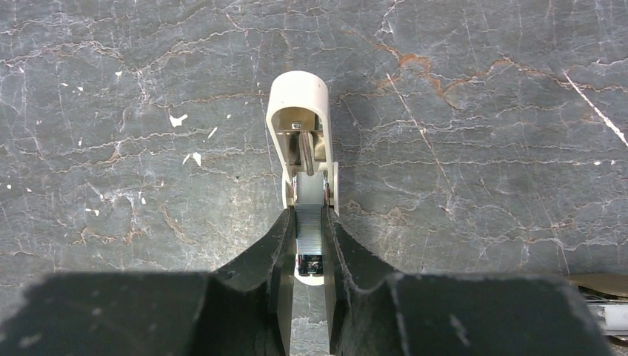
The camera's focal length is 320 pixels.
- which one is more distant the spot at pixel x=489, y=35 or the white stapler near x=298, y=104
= spot at pixel x=489, y=35
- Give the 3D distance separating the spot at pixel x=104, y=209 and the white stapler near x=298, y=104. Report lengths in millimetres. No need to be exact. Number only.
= 153
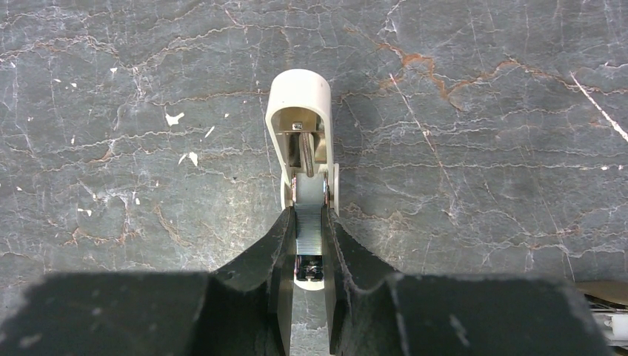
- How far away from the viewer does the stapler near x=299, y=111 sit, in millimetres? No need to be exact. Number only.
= 117
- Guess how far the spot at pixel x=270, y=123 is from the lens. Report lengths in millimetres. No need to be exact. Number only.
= 114
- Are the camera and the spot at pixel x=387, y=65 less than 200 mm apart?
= Yes
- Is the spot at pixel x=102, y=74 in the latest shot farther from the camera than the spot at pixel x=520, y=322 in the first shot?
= Yes
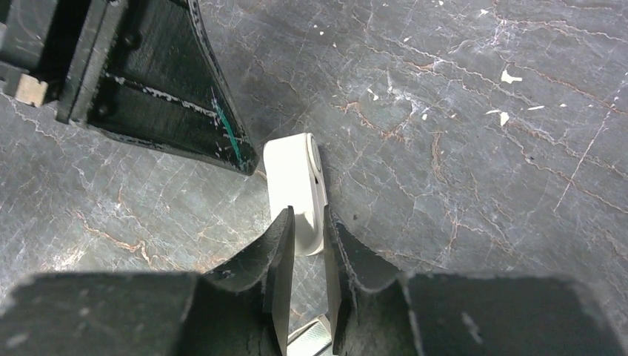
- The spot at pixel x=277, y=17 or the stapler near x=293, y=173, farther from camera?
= spot at pixel x=277, y=17
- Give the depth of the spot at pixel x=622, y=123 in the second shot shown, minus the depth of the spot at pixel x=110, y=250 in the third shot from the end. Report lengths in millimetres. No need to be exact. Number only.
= -35
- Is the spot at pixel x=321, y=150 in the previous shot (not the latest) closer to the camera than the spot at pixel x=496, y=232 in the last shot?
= Yes
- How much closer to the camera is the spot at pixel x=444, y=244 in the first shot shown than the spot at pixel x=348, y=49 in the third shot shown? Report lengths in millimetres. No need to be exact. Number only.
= 35
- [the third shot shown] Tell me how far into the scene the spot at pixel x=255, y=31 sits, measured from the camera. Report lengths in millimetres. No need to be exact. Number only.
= 225
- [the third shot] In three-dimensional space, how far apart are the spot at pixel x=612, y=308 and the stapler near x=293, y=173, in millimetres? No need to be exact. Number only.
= 162
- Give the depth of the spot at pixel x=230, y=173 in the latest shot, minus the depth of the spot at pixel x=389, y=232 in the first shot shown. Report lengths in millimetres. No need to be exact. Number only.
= 30
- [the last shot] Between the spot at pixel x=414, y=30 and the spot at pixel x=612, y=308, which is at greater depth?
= spot at pixel x=414, y=30
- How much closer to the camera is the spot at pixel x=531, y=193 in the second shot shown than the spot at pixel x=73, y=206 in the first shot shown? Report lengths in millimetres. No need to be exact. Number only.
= 31
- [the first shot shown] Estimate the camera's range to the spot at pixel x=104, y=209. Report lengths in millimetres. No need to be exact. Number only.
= 192
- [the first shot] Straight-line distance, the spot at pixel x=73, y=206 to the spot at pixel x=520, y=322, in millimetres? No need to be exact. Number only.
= 233
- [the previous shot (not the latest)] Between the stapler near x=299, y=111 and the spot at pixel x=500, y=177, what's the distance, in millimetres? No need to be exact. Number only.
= 114
